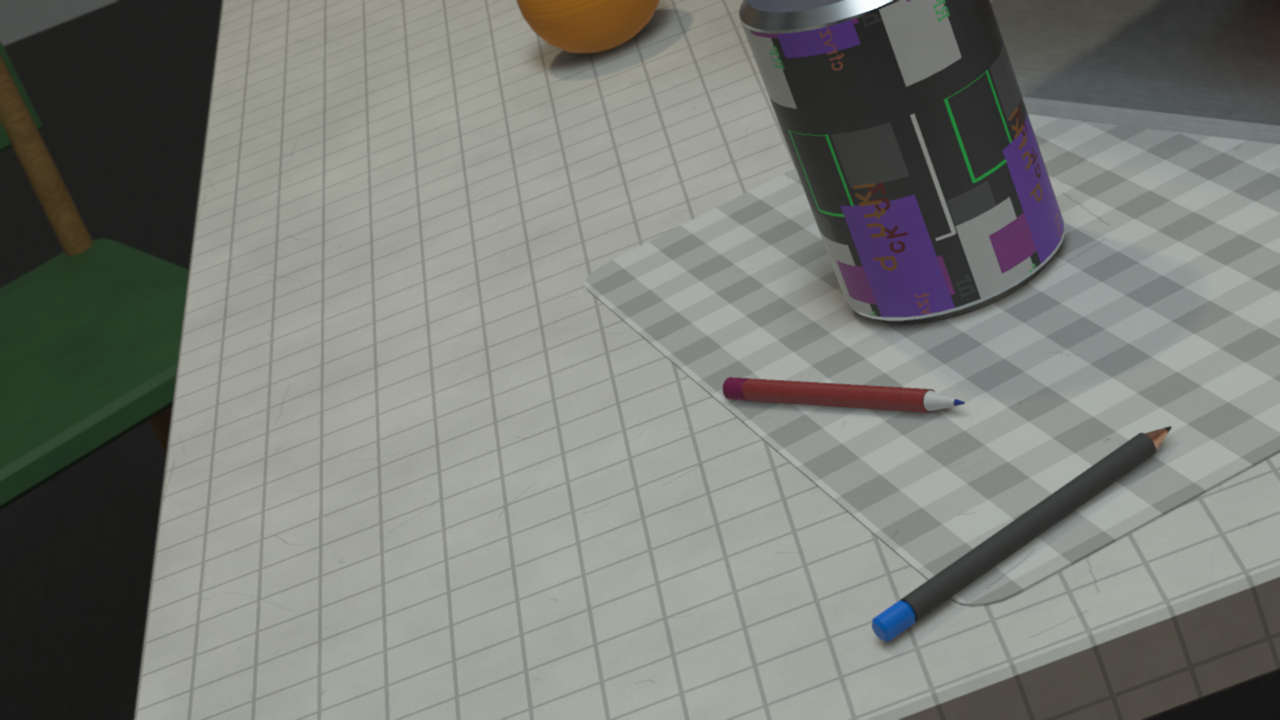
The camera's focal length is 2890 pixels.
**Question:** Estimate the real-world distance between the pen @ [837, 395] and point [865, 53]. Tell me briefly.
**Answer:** Around 103 mm.

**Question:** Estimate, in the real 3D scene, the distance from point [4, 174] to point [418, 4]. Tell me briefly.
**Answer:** Estimated: 3441 mm.

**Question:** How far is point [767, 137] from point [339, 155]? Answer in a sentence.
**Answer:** I get 243 mm.

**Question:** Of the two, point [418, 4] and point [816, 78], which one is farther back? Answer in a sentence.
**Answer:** Point [418, 4] lies farther out.

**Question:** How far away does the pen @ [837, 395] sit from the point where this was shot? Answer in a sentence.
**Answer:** I'd estimate 872 mm.

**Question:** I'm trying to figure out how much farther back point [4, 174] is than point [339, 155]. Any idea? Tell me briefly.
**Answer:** 3469 mm behind.

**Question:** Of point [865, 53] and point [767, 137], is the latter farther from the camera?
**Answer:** Yes

